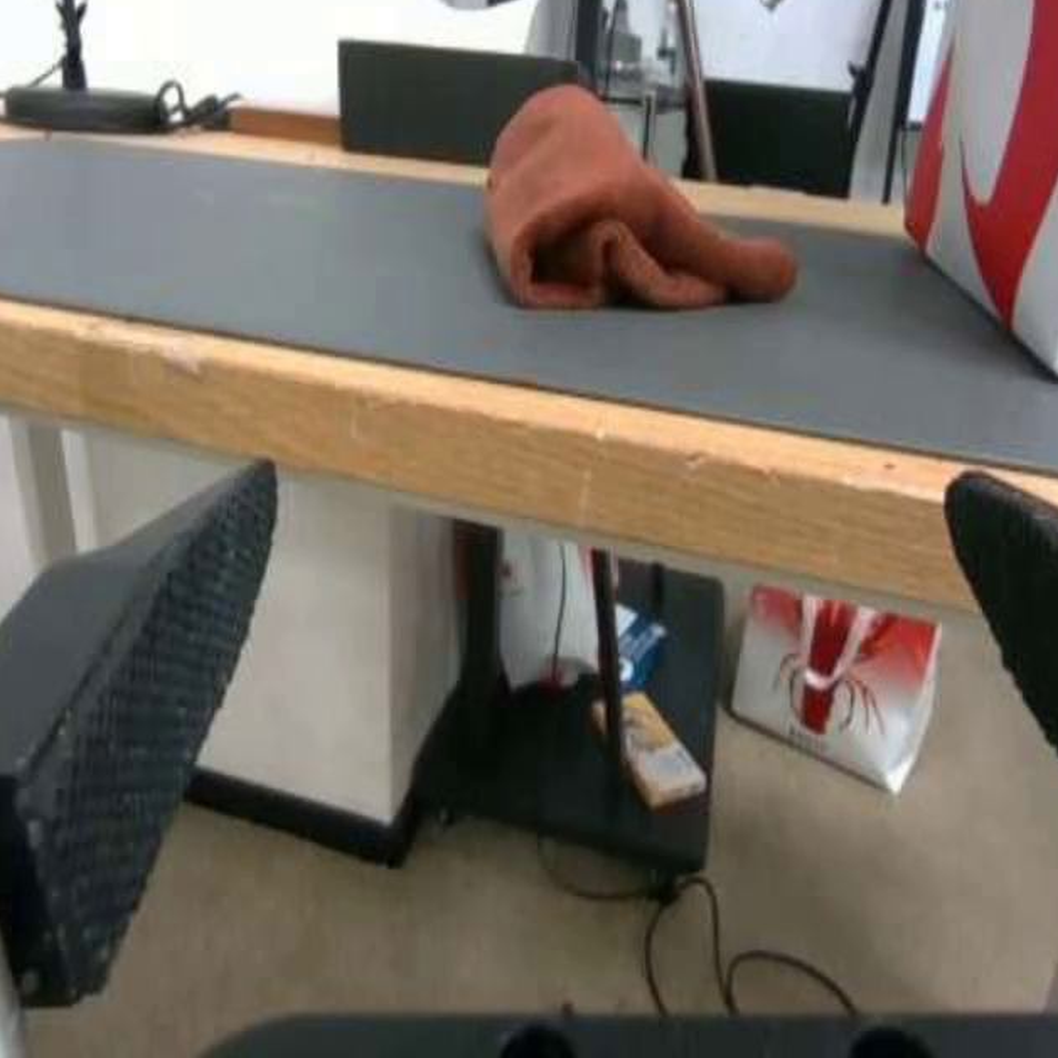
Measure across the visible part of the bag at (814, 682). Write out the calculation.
True span ≈ 30.3 cm
Opposite edges: (739, 664), (930, 711)
Span in the image = √((930 − 739)² + (711 − 664)²) = 197 px
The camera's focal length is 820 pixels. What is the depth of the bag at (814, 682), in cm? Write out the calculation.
Distance from the camera = focal length × true span / span in the image = 820 × 30.3 / 197 = 126.1 cm
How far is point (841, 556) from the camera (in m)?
0.229
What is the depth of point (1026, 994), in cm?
102.6
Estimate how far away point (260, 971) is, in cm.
98.6
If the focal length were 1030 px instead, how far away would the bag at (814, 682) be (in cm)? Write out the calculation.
Distance from the camera = focal length × true span / span in the image = 1030 × 30.3 / 197 = 158.4 cm
